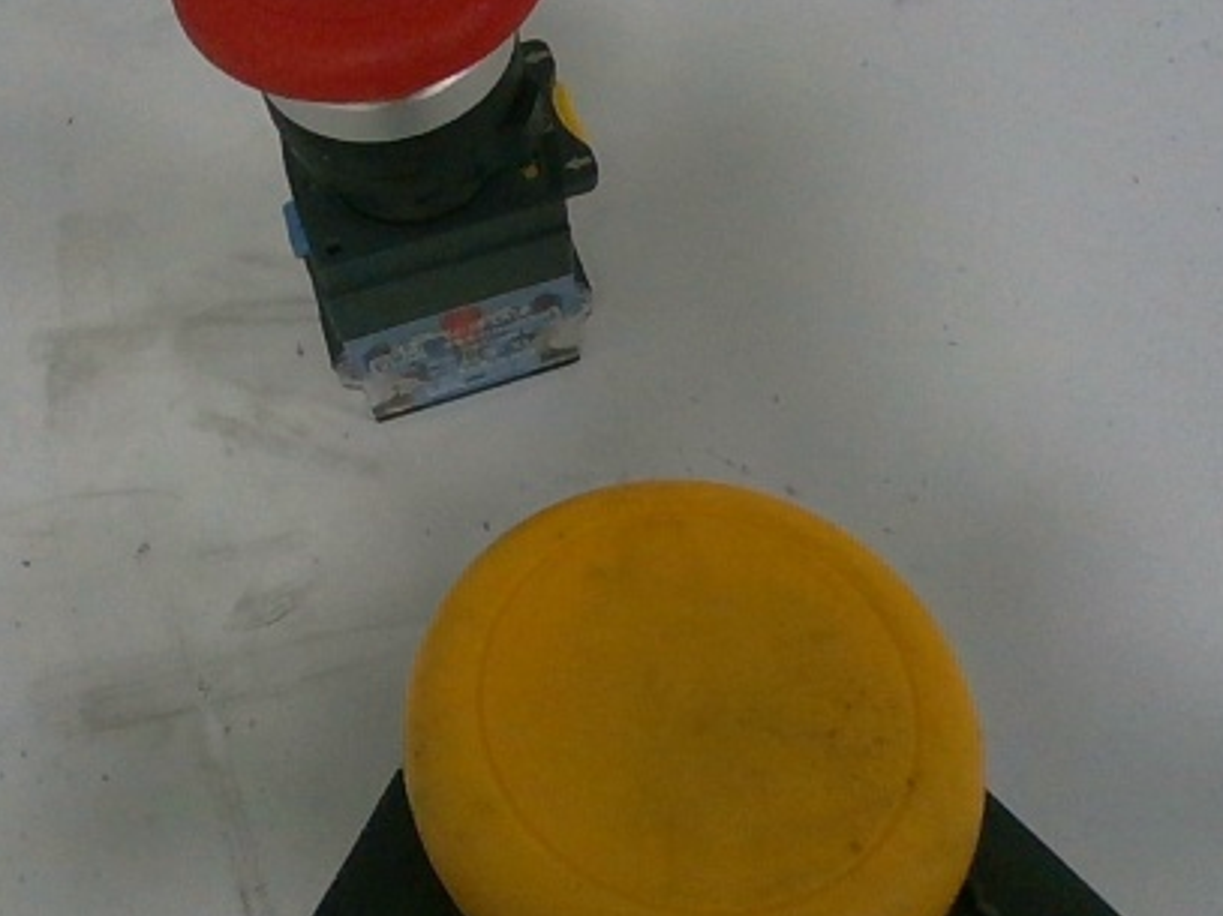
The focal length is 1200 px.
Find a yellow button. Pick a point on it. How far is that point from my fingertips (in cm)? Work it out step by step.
Where the fingertips would meet: pixel (606, 706), depth ≈ 10.0 cm
Yellow button: pixel (695, 767), depth ≈ 7.0 cm
Forward = object depth - fingertip depth = 7.0 - 10.0 = -3.0 cm
Right of the fingertips ≈ 0.3 cm
Down from the fingertips ≈ -0.3 cm
Total distance = √(forward² + right² + down²) = √((-3.0)² + 0.3² + (-0.3)²) = 3.0 cm
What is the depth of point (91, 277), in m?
0.192
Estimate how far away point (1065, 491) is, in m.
0.165
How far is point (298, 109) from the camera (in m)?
0.122
